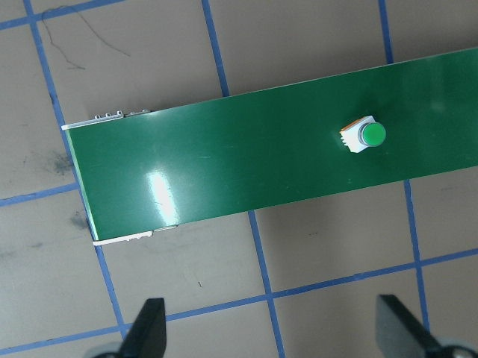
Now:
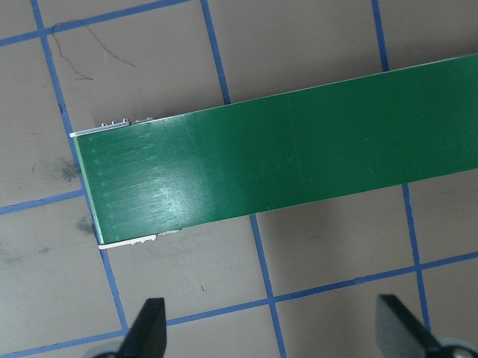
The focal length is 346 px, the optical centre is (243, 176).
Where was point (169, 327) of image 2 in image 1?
[167, 325]
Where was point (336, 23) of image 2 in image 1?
[339, 12]
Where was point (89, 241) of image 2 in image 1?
[83, 236]
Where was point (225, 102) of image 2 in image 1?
[223, 94]
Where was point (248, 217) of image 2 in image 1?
[246, 213]
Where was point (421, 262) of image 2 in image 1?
[421, 258]
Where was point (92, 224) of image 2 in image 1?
[86, 218]
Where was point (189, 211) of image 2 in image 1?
[185, 207]
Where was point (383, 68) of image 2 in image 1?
[387, 60]
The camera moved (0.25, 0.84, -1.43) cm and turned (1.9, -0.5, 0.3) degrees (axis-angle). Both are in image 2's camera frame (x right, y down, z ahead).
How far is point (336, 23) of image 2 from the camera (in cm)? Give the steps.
In image 1: (339, 12)
Lens distortion: small
Without the rotation = (339, 12) rotated by (-1.9, 0.5, -0.3) degrees = (340, 25)
Disparity in x = 340 − 336 = 4 px, too small to triangulate
Depth by eye ≈ 50.5 cm
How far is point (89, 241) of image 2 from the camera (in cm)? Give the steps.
In image 1: (83, 236)
Lens distortion: small
Without the rotation = (83, 236) rotated by (-1.9, 0.5, -0.3) degrees = (86, 248)
Disparity in y = 248 − 241 = 7 px, too small to triangulate
Depth by eye ≈ 53.9 cm
